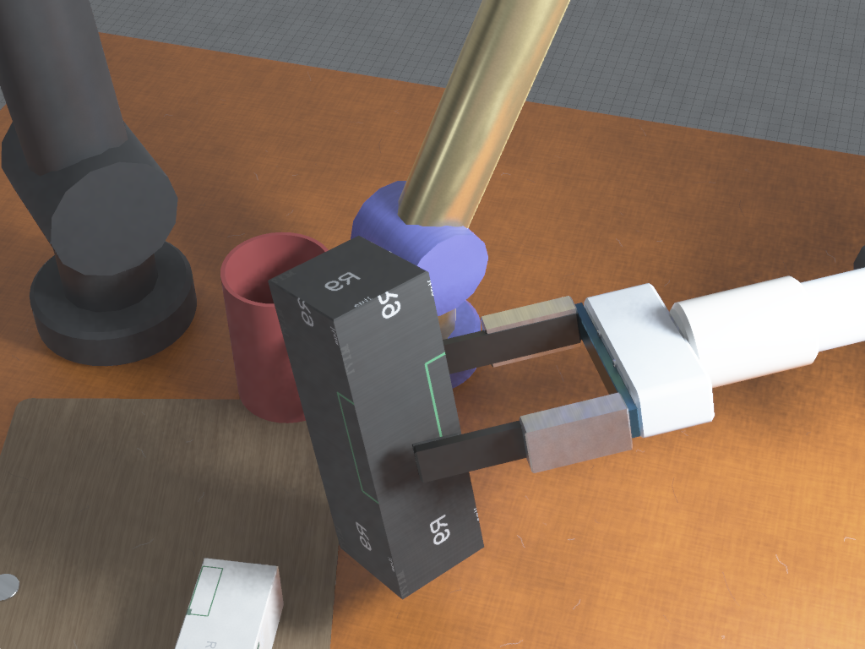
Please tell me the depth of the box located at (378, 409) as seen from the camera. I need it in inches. Approx. 30.6 inches.
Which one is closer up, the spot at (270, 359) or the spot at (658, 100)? The spot at (270, 359).
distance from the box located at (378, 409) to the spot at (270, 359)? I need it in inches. Approx. 8.3 inches.
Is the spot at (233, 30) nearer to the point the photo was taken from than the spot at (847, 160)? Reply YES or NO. NO.
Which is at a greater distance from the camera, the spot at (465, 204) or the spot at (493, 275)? The spot at (493, 275).
